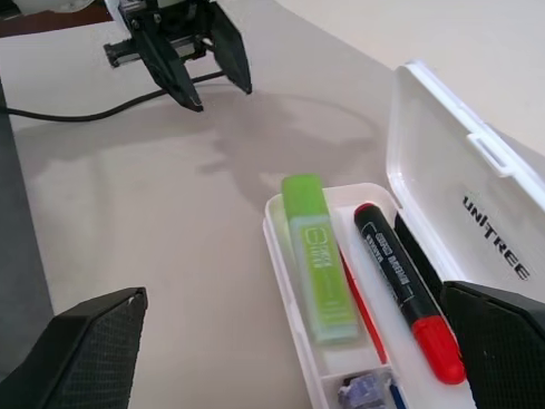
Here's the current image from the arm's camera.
(1) Teleop here, how wide is the green marker near (317, 259) so I can set the jaws?
[A] 70 mm
[B] 42 mm
[C] 25 mm
[D] 118 mm
Solution: [C]
(2) which is deeper the small dark stub or the green marker near (317, 259)
[A] the green marker
[B] the small dark stub
Solution: [A]
(3) How far from the small dark stub is the red marker near (407, 293)?
[A] 252 mm
[B] 133 mm
[C] 70 mm
Solution: [C]
